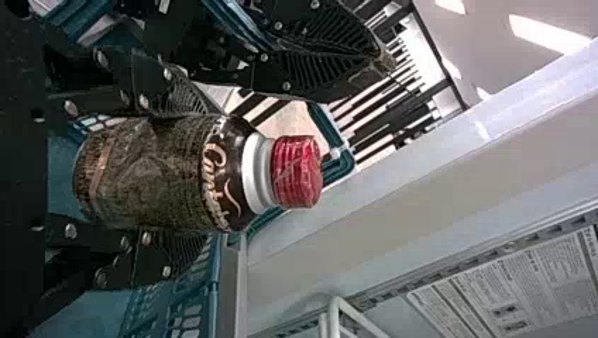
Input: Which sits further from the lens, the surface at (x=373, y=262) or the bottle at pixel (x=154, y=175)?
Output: the surface at (x=373, y=262)
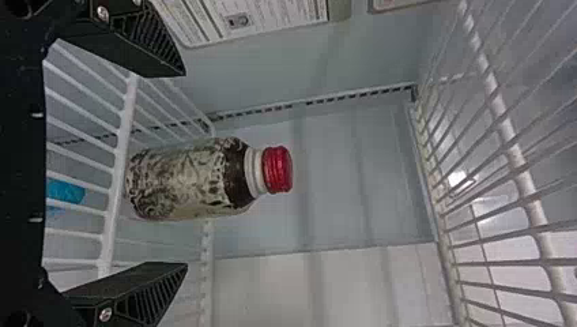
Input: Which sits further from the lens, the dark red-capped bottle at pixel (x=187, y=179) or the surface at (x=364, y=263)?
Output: the surface at (x=364, y=263)
